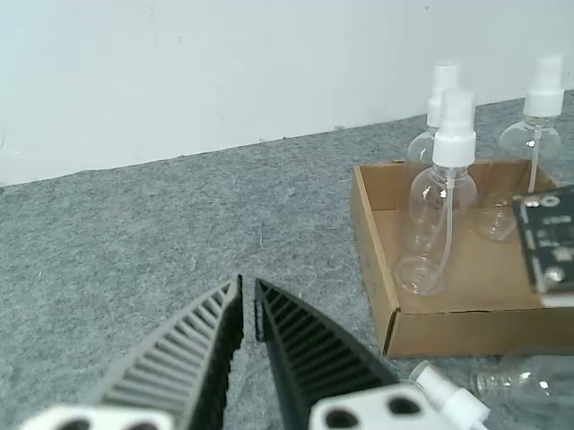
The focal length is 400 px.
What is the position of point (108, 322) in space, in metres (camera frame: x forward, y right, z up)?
(0.343, -0.150, -0.088)

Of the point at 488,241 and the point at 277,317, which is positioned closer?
the point at 277,317

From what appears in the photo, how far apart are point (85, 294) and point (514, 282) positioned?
374 mm

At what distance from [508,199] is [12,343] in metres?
0.450

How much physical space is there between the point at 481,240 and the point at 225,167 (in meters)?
0.305

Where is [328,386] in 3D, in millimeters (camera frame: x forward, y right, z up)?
(83, 9, -34)

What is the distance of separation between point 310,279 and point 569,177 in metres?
0.284

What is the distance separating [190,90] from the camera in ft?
1.772

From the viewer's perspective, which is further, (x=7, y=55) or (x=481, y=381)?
(x=7, y=55)

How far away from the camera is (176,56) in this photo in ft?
1.685

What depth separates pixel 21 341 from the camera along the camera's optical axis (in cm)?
33.2

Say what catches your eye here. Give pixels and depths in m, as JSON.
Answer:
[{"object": "cardboard box", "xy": [430, 328], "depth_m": 0.262}]

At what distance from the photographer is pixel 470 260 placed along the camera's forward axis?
35.4 cm

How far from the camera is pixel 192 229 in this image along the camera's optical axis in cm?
42.8

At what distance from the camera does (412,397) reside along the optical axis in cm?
7.6

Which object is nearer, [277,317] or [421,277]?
[277,317]

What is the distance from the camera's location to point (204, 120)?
0.571 metres

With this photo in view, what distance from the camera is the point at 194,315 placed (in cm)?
10.6
